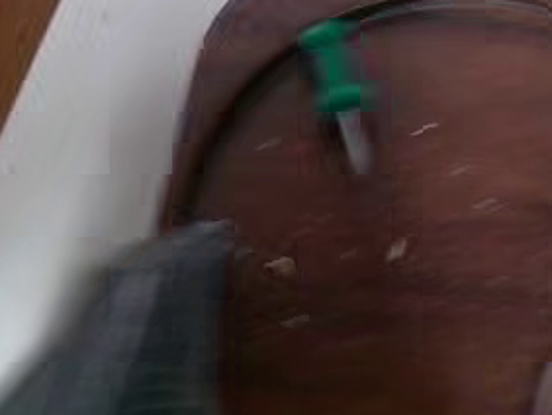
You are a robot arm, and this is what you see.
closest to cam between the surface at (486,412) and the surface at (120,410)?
the surface at (120,410)
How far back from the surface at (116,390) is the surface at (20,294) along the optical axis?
4.5 centimeters
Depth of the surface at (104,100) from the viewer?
12.2 centimeters
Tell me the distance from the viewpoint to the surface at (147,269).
8.4 centimeters
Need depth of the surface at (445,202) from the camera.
10.5 centimeters
